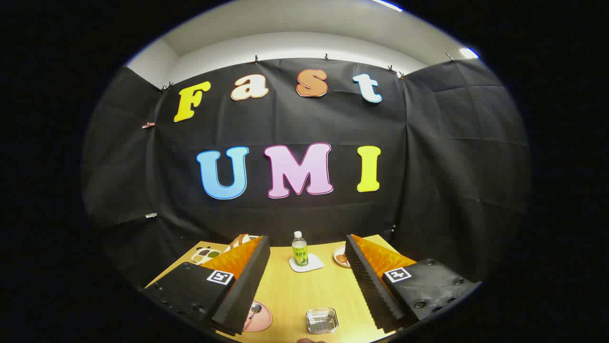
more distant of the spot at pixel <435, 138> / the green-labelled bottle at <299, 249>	spot at pixel <435, 138>
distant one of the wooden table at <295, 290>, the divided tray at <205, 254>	divided tray
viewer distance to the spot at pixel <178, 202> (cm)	77
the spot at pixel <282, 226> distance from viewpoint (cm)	85
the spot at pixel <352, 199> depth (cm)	88
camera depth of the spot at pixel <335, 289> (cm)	41
